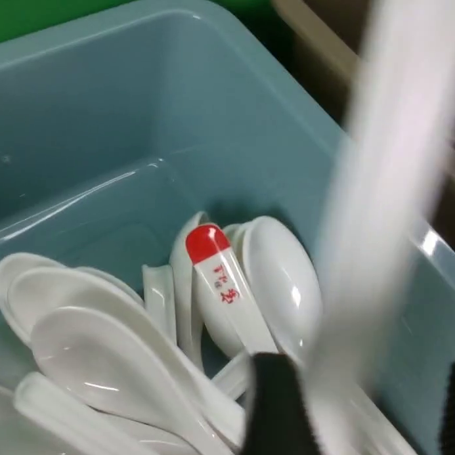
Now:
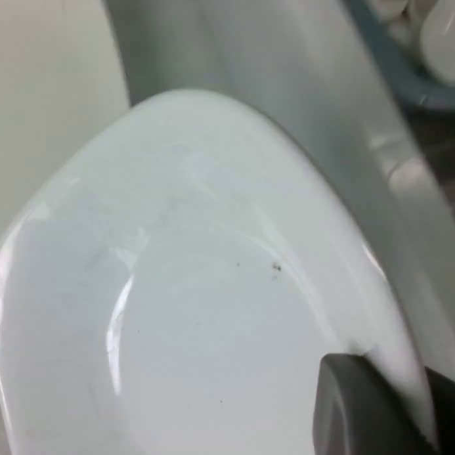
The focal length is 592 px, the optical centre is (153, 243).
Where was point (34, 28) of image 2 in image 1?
out of view
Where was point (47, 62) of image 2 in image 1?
out of view
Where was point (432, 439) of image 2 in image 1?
on the gripper
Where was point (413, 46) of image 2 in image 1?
out of view
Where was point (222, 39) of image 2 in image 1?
out of view
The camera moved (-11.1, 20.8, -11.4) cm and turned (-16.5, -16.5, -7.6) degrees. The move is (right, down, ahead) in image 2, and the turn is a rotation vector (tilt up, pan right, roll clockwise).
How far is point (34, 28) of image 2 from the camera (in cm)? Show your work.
Match in image 1: out of view, so can't triangulate
Estimated depth ~ 38.3 cm
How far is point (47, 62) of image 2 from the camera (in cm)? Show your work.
Match in image 1: out of view, so can't triangulate
Estimated depth ~ 37.9 cm
